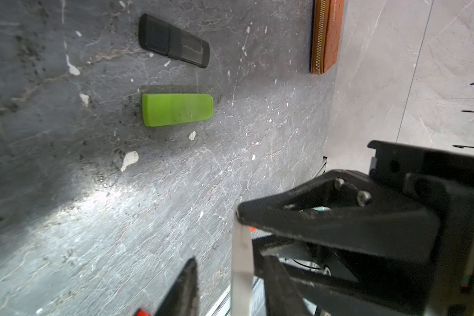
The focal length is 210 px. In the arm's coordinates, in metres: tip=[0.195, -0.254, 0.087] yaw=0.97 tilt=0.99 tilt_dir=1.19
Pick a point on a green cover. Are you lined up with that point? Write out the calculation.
Green cover: pixel (167, 109)
Spot straight below the gripper: (136, 218)
Error right in the image ≈ 0.023 m
Error up in the image ≈ 0.064 m
Image right, in the arm's axes = (cos(yaw), sin(yaw)) = (cos(0.97), sin(0.97)) = (0.565, 0.825)
Image up, in the arm's axes = (-sin(yaw), cos(yaw)) = (-0.825, 0.565)
Move = error right · image right + error up · image up = 0.023 · (0.565, 0.825) + 0.064 · (-0.825, 0.565) = (-0.040, 0.055) m
Goal = tip + move = (0.195, -0.254) + (-0.040, 0.055) = (0.155, -0.199) m
Length of the move = √((-0.040)² + 0.055²) = 0.068 m
Lined up (within 0.02 m)? 0.068 ≥ 0.02, so no
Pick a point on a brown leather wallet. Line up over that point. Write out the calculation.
Brown leather wallet: pixel (323, 22)
Spot straight below the gripper: (136, 218)
Error right in the image ≈ 0.321 m
Error up in the image ≈ 0.168 m
Image right, in the arm's axes = (cos(yaw), sin(yaw)) = (cos(0.97), sin(0.97)) = (0.565, 0.825)
Image up, in the arm's axes = (-sin(yaw), cos(yaw)) = (-0.825, 0.565)
Move = error right · image right + error up · image up = 0.321 · (0.565, 0.825) + 0.168 · (-0.825, 0.565) = (0.043, 0.360) m
Goal = tip + move = (0.195, -0.254) + (0.043, 0.360) = (0.238, 0.106) m
Length of the move = √(0.043² + 0.360²) = 0.363 m
Already lined up (within 0.02 m)? 0.363 ≥ 0.02, so no
